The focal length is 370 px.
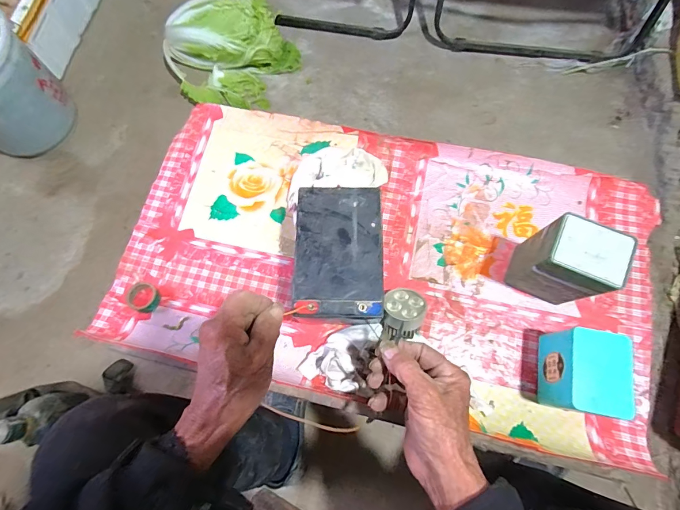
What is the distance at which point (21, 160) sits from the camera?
886 millimetres

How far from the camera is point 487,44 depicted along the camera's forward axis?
0.972 m

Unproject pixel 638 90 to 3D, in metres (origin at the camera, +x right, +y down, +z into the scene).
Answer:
(0.756, -0.419, 0.937)

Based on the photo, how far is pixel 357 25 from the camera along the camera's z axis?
1002 mm

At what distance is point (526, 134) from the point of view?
91.5 centimetres

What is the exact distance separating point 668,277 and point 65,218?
1.344 m

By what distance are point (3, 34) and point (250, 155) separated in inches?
23.68

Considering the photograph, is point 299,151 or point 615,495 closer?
point 299,151

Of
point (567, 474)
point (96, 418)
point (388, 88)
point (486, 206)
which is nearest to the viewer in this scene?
point (96, 418)

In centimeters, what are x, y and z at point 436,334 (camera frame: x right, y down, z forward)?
(12.3, 10.0, 46.8)

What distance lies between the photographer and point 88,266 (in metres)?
0.842

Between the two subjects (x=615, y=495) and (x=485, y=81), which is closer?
(x=615, y=495)

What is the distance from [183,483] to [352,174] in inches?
15.09

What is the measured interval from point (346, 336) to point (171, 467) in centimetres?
23.3

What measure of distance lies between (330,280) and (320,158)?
0.202m

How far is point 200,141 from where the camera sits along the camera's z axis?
56.1 centimetres

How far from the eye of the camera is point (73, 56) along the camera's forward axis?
0.987m

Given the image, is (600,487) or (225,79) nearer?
(600,487)

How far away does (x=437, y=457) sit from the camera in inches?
11.83

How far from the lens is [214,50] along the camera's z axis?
2.971 ft

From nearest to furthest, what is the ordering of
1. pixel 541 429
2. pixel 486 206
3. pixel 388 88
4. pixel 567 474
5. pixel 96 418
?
pixel 96 418, pixel 541 429, pixel 486 206, pixel 567 474, pixel 388 88

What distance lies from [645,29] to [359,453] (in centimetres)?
118.5

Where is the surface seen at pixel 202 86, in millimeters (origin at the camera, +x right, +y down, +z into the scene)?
(-348, -428, 938)
